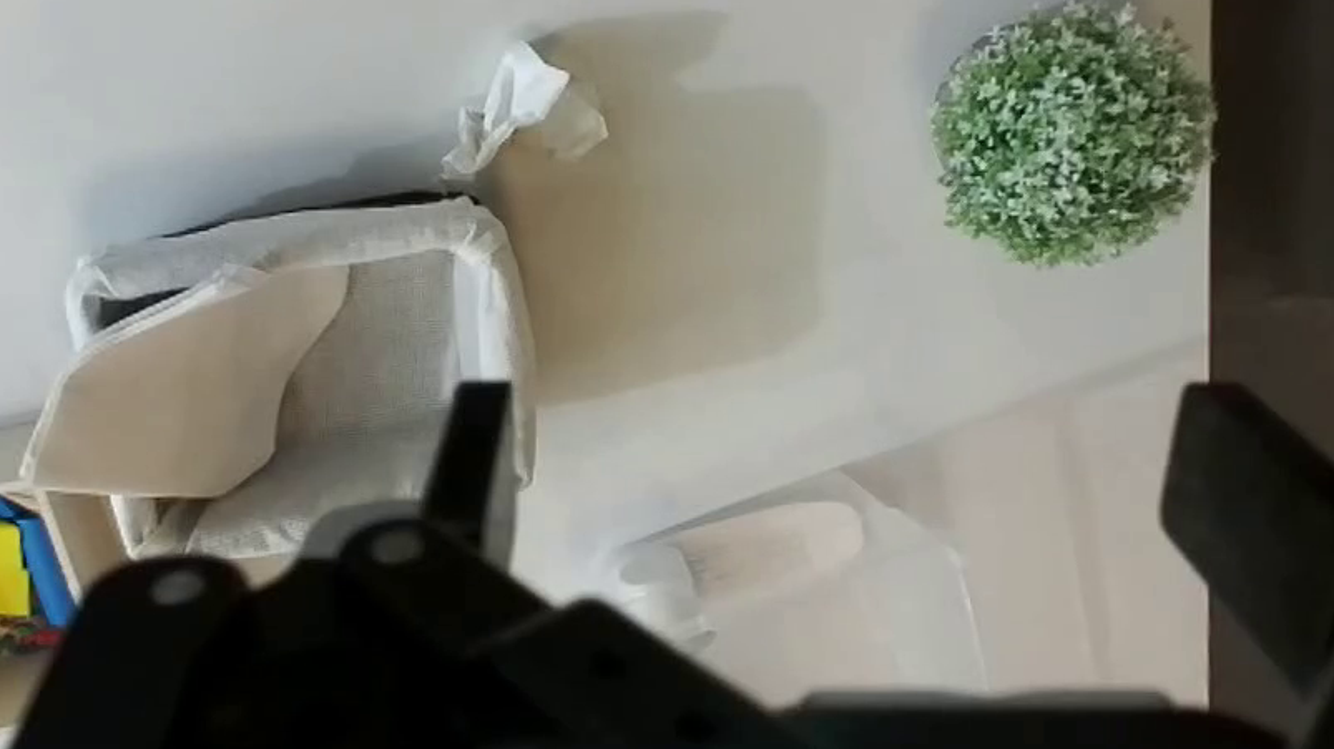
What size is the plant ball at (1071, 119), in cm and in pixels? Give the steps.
Real size ≈ 11.6 cm
Endpoints: (1049, 7), (1099, 261)
Size in the image = √((1099 − 1049)² + (261 − 7)²) = 259 px
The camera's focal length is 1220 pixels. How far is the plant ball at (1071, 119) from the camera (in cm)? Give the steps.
Depth = focal length × real size / size in the image = 1220 × 11.6 / 259 = 54.6 cm
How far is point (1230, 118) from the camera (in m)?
1.124
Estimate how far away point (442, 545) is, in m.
0.118
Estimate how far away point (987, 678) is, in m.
0.767
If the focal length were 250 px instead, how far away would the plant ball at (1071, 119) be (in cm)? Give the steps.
Depth = focal length × real size / size in the image = 250 × 11.6 / 259 = 11.2 cm
